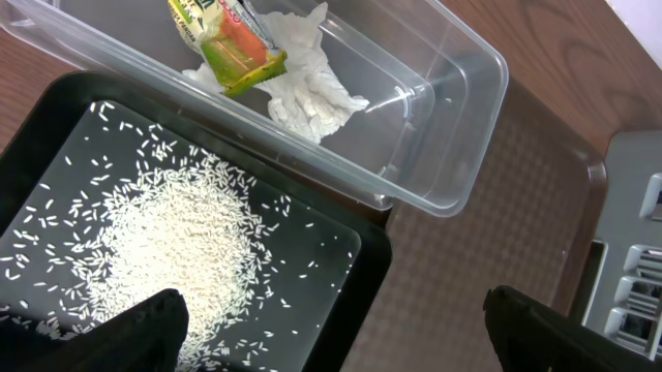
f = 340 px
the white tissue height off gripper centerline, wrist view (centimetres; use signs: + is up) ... 1.2
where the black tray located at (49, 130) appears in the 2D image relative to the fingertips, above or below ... above
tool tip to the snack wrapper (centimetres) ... 20.0
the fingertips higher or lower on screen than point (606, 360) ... higher
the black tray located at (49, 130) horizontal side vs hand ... left
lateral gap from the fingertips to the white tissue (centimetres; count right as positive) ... -1.5
